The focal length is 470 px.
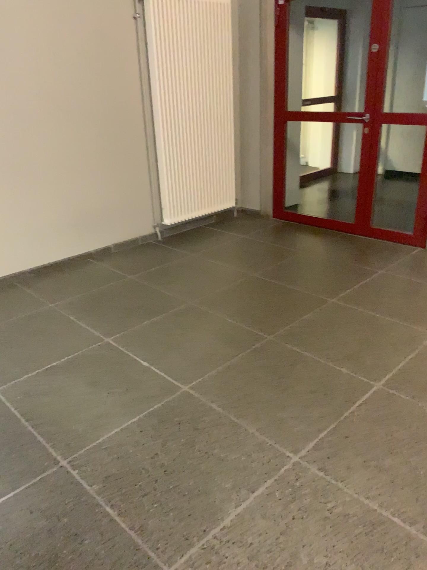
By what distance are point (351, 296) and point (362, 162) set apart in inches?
57.9

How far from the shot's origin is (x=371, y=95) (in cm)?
399

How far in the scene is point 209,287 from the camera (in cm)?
354

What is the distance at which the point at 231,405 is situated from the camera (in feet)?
7.42

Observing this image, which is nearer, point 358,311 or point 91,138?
point 358,311

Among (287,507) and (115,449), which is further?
(115,449)

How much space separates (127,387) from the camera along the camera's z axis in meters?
2.43

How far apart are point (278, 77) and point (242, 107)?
0.46m

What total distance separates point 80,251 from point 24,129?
111 centimetres

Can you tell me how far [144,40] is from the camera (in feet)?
13.1

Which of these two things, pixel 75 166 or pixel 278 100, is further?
pixel 278 100

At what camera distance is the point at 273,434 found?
206 cm

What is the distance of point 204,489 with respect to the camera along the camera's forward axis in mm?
1805

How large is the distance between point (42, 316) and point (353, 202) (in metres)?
3.22

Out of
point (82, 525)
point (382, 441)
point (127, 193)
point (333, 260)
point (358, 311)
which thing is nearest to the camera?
point (82, 525)

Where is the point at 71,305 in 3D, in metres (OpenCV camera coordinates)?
(-1.00, 0.19, 3.34)

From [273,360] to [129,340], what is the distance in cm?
88

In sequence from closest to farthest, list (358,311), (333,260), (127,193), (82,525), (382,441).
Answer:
(82,525), (382,441), (358,311), (333,260), (127,193)

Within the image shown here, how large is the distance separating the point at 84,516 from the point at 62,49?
10.8 feet

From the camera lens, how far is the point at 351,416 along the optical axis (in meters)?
2.14

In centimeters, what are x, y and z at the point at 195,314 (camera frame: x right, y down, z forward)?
(-11, 23, 315)

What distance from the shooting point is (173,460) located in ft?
6.37

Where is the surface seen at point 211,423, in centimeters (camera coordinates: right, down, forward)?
(-1, 66, 215)
